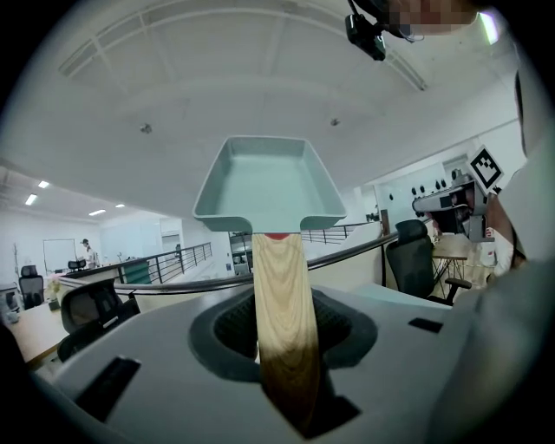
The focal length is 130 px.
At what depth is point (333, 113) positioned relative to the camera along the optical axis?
2.35 m

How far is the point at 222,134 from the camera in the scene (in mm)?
2620

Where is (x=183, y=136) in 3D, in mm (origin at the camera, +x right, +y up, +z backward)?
(-2160, 1872, -2232)

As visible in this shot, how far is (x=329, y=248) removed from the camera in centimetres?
550.2

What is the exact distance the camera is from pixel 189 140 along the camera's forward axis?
95.57 inches

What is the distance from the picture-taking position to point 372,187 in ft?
15.26

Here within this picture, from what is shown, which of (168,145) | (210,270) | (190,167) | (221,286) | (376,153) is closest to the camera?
(221,286)

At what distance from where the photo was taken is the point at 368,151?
2.86 metres

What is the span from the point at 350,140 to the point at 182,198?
588.5 cm

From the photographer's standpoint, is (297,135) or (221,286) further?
(297,135)

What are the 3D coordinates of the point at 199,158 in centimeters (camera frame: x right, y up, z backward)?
(-225.6, 174.5, -314.6)

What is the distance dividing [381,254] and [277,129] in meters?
3.26

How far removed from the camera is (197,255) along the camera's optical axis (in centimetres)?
550.4

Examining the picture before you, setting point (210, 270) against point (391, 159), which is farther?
point (210, 270)

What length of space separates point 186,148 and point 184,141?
26.0cm

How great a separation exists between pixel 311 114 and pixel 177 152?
3.37 meters

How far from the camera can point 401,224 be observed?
817 mm

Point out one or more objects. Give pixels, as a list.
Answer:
- handle (282, 303)
- pan (267, 178)
